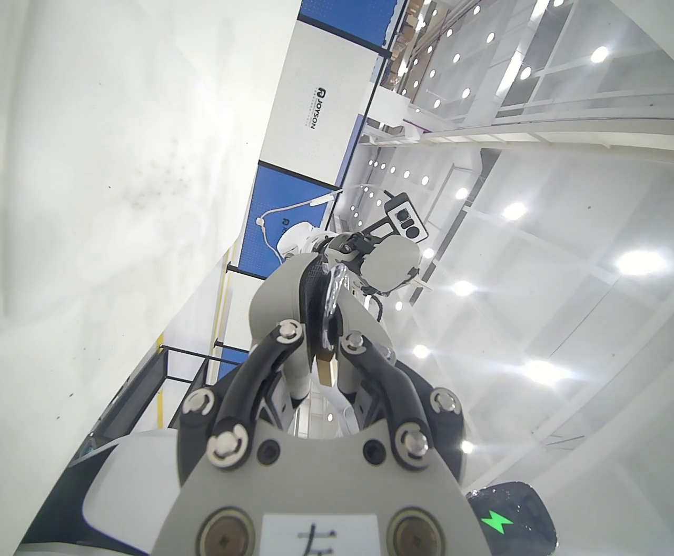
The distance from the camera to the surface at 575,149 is 142 inches.
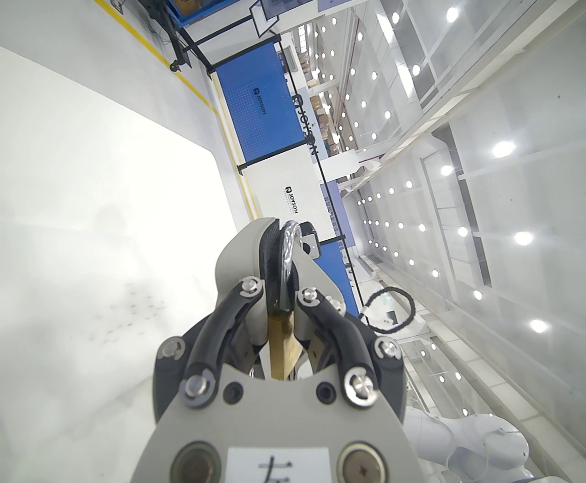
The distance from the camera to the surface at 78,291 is 9 inches.
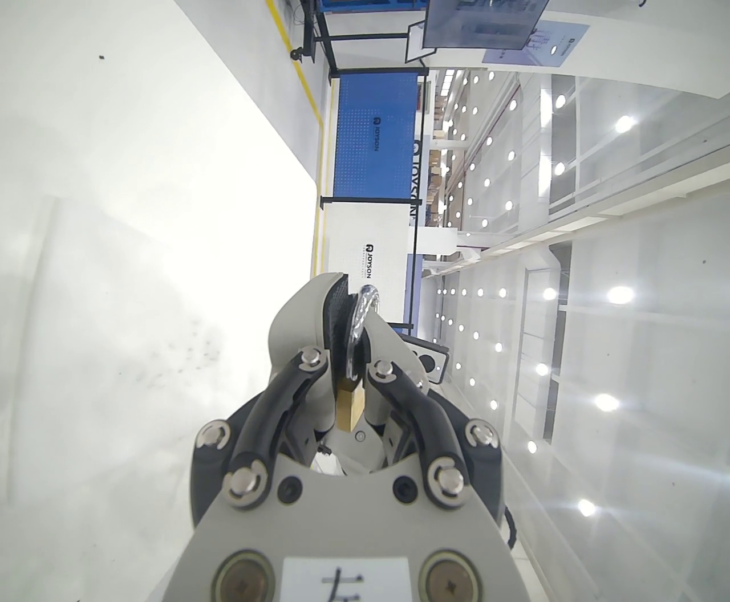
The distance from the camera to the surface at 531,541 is 178 inches.
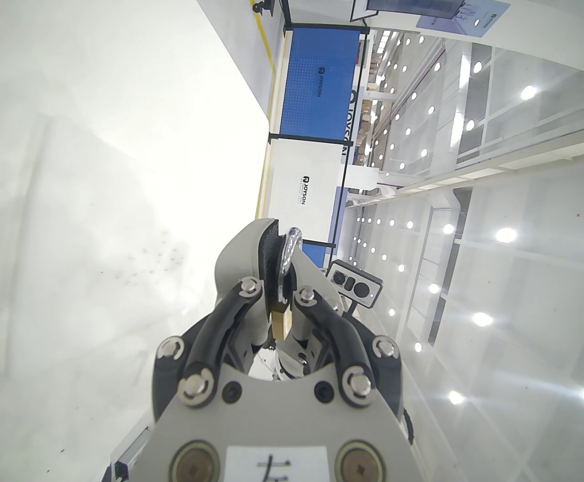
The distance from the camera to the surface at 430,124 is 214 inches.
